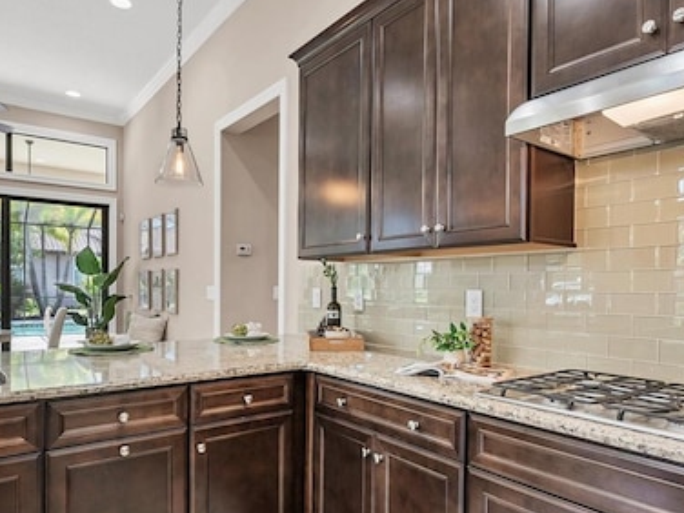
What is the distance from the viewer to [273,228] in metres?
4.39

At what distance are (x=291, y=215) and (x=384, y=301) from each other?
3.26 ft

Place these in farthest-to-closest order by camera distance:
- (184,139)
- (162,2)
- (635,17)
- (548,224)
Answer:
(162,2), (184,139), (548,224), (635,17)

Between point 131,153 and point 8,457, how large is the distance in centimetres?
554

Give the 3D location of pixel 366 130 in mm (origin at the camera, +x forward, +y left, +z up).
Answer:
(2454, -110, 574)

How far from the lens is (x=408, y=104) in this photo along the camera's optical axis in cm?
225

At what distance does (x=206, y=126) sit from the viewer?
4522 mm

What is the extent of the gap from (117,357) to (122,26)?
3.46 metres

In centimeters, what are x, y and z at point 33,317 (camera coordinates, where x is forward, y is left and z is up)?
(627, 381, -77)

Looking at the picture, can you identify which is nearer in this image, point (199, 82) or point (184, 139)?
point (184, 139)

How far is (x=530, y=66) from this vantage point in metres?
1.81

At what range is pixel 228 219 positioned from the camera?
4.17 metres

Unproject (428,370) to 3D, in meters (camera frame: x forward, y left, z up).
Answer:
(1.93, -0.32, -0.43)

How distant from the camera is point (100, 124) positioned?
675cm

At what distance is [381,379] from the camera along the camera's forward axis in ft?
6.14

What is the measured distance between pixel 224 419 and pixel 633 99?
5.76 ft

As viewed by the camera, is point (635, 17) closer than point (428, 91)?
Yes

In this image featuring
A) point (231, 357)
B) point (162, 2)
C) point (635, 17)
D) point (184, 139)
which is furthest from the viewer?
point (162, 2)

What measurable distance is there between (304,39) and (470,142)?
6.04ft

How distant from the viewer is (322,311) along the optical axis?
3.13m

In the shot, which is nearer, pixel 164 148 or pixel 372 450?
pixel 372 450

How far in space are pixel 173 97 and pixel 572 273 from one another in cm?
462

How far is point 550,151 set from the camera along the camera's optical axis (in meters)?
1.90
